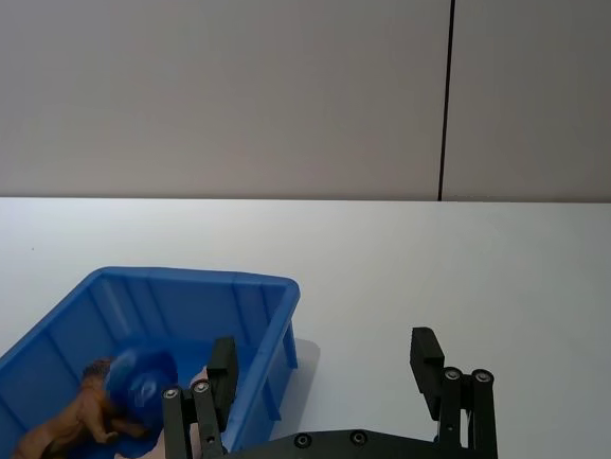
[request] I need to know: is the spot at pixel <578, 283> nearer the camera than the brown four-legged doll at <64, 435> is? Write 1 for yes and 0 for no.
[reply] 0
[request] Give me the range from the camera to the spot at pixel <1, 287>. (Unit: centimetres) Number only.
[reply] 46.6
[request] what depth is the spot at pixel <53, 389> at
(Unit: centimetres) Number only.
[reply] 29.7
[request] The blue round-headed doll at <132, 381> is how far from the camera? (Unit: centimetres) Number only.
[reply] 27.6
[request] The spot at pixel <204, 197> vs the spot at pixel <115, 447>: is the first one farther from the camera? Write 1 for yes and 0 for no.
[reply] 1
